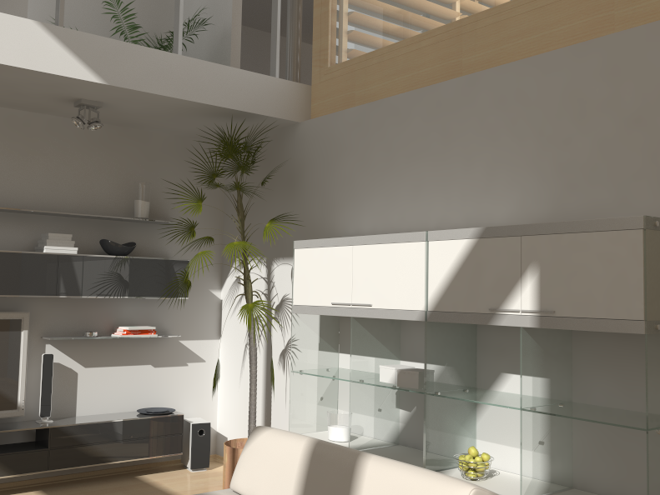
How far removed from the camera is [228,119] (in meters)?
5.53

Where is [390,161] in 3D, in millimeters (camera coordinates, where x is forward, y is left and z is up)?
(4757, -387, 557)

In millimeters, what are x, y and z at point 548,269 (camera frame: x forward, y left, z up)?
(3306, -978, -99)

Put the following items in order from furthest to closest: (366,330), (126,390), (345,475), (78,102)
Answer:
(126,390), (78,102), (366,330), (345,475)

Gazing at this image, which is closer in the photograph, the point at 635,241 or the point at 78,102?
the point at 635,241

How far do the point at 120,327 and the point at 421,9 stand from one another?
319 centimetres

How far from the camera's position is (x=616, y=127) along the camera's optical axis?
11.5 feet

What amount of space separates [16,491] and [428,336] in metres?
3.24

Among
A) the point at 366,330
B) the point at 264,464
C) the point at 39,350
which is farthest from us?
the point at 39,350

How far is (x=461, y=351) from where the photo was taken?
4.03 metres

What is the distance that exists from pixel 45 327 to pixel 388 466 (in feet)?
12.1

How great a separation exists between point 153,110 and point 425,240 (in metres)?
2.44

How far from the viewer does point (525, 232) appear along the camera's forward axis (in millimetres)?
3413

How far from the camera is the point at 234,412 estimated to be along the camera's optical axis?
20.0 ft

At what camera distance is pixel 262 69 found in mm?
11263

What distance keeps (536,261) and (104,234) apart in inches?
141

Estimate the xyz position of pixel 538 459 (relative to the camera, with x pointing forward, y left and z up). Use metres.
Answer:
(3.44, -0.97, -0.98)

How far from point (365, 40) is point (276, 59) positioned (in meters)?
0.73

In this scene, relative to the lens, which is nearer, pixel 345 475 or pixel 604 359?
pixel 345 475

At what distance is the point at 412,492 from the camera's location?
2379mm

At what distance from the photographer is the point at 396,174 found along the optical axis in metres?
4.70

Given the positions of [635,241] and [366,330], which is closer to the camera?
[635,241]

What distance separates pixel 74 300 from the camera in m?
5.58
